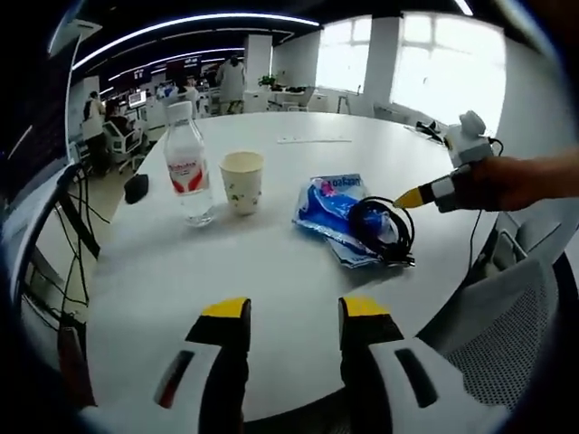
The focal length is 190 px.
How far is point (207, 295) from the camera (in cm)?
18.4
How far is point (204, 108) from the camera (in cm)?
228.4
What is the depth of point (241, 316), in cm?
8.5
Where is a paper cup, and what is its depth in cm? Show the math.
Pixel: (246, 184)
Edge pixels: (223, 183), (261, 183)
Size in the image = 261 - 223 = 38 px
True size: about 5.3 cm
Distance from the camera = focal length * true size / size in the image = 190 * 5.3 / 38 = 26.5 cm
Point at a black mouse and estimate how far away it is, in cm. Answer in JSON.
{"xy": [137, 185], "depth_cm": 29.6}
